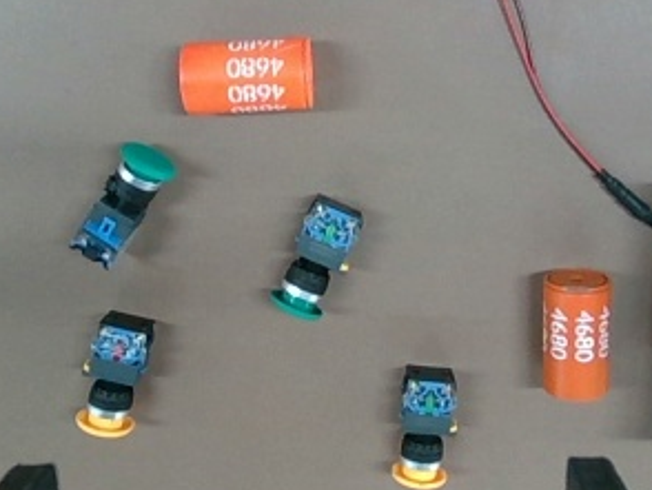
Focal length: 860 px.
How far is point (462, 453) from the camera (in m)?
0.622
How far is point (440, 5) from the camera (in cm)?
57.0
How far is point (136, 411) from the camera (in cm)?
61.1
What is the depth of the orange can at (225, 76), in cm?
53.6
